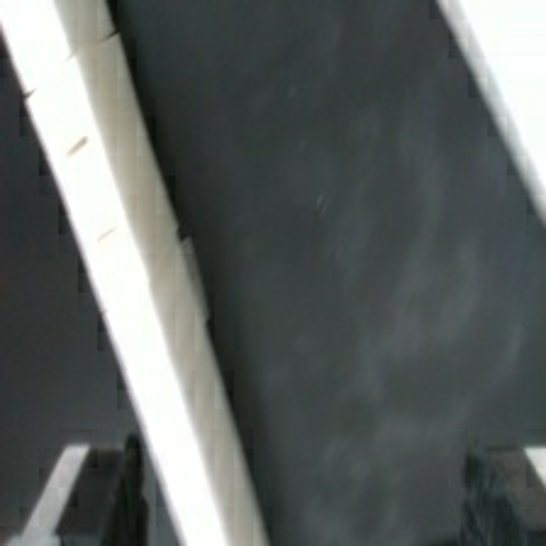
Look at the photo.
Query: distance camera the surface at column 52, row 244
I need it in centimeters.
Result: 17.7
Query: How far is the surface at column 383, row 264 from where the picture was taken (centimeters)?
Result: 16.1
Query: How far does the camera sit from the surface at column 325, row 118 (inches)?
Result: 5.9
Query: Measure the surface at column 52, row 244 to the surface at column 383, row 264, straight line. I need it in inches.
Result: 5.8
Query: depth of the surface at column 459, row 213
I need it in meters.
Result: 0.152
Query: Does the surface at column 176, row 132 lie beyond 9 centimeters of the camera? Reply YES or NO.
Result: YES
